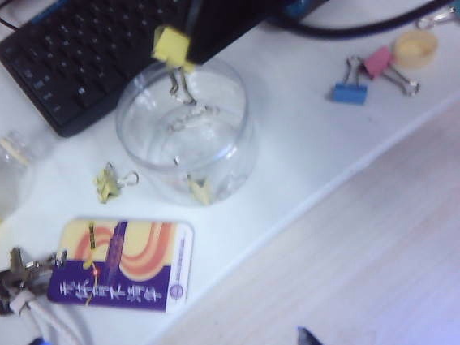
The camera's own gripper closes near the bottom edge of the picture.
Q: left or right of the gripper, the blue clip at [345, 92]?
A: right
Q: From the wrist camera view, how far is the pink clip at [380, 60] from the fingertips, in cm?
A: 30.5
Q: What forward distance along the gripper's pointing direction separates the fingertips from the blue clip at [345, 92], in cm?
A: 24.5
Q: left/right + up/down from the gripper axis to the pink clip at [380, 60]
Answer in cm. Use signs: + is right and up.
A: [15.1, 2.8]
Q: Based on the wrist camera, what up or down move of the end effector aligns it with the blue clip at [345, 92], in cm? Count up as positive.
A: 0.6
